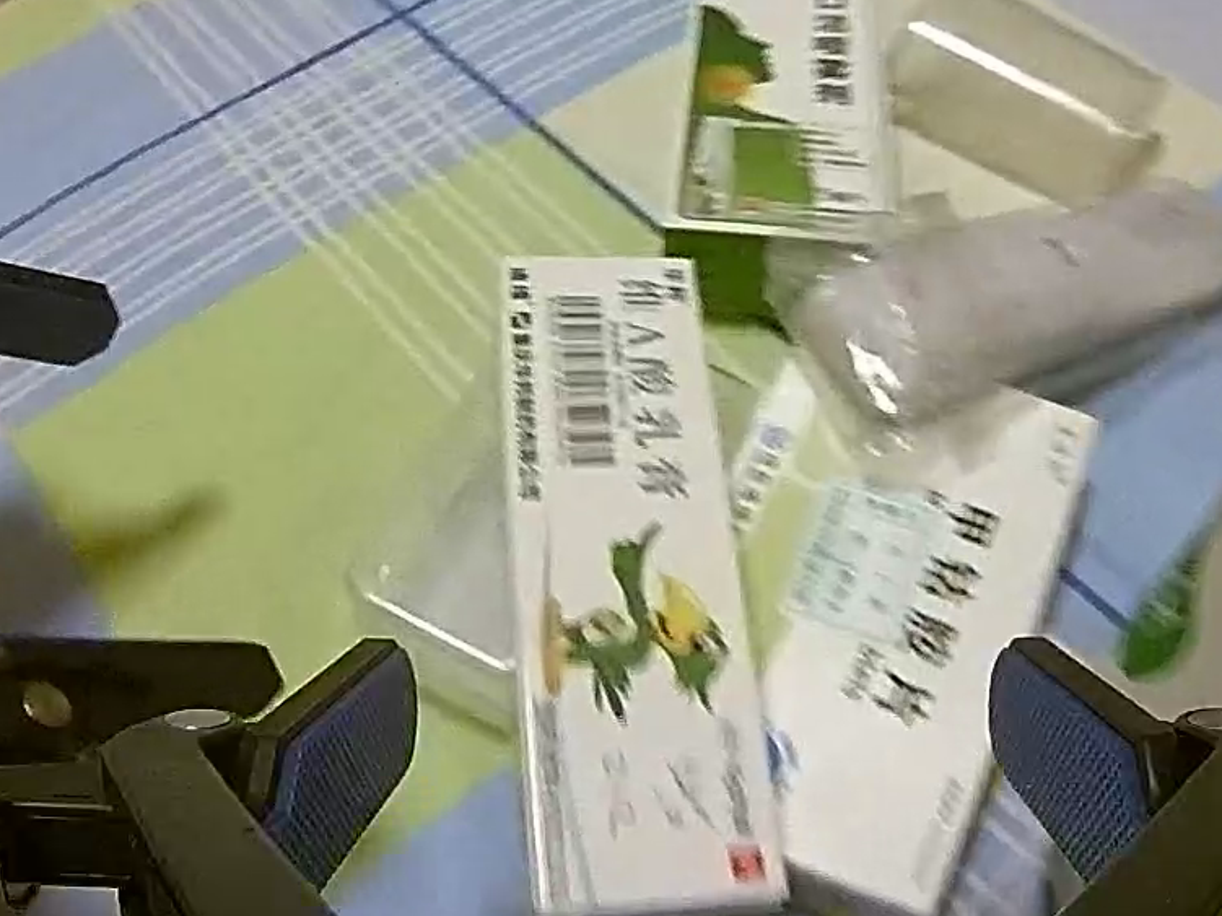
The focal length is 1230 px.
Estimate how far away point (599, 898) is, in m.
0.17
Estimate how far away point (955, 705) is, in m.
0.22
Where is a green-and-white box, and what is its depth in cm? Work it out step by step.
Location: (786, 103)
Endpoints: (677, 138), (890, 147)
Apparent size = √((890 − 677)² + (147 − 138)²) = 213 px
Actual size ≈ 5.4 cm
Distance = focal length × actual size / apparent size = 1230 × 5.4 / 213 = 31.2 cm
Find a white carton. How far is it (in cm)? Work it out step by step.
Location: (641, 713)
Endpoints: (513, 597), (738, 576)
Apparent size = √((738 − 513)² + (597 − 576)²) = 226 px
Actual size ≈ 3.7 cm
Distance = focal length × actual size / apparent size = 1230 × 3.7 / 226 = 20.1 cm
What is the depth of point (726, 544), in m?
0.21
